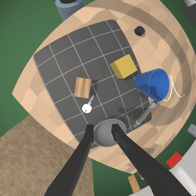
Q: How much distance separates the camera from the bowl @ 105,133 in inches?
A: 10.1 inches.
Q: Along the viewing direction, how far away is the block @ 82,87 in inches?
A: 7.6 inches.
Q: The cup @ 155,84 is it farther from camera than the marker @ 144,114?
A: Nope.
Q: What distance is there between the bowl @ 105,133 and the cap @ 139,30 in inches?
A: 12.7 inches.
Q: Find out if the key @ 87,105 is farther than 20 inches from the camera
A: Nope.
